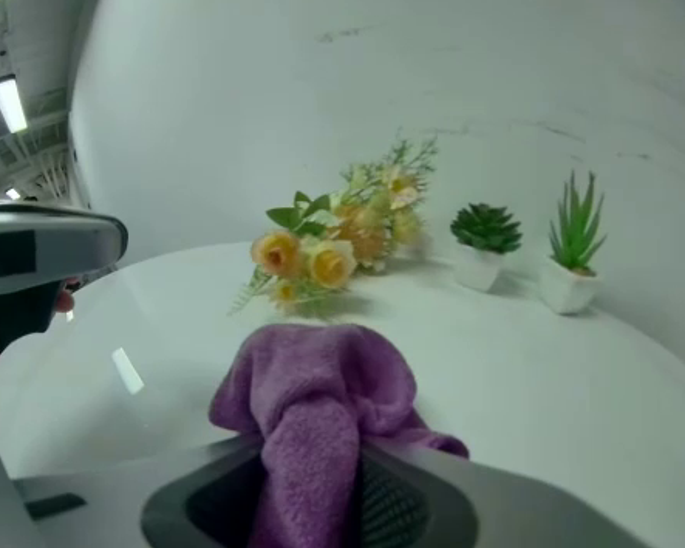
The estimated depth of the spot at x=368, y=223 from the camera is 25.7cm.
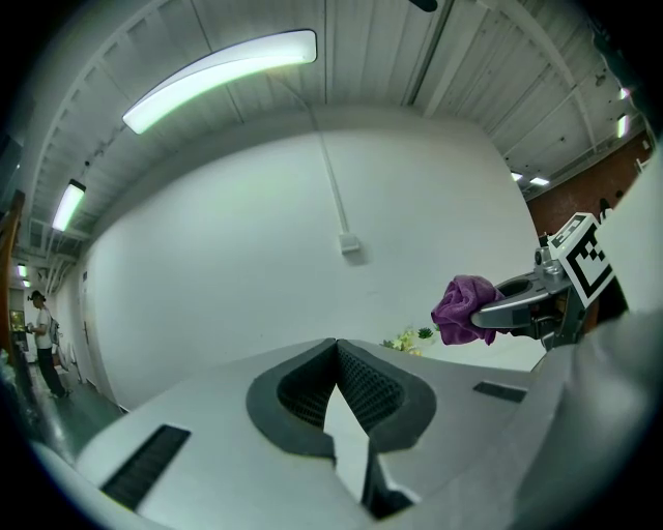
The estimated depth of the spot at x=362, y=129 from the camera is 89.5cm.
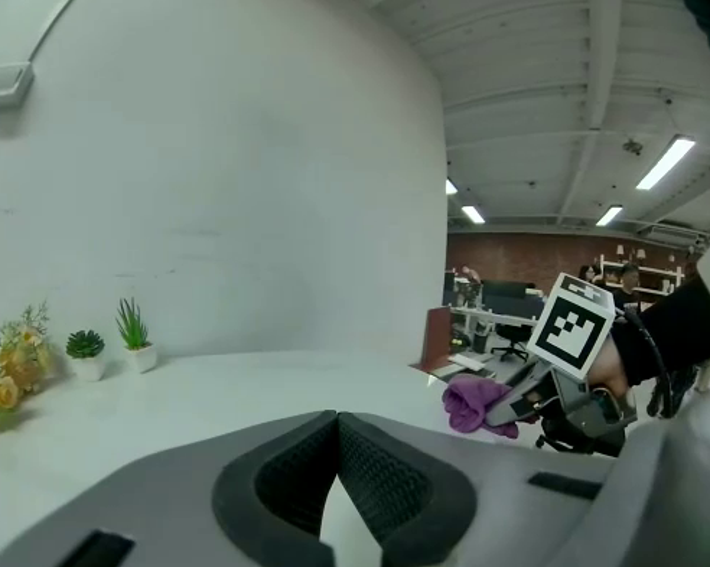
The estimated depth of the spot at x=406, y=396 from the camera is 32.0cm.
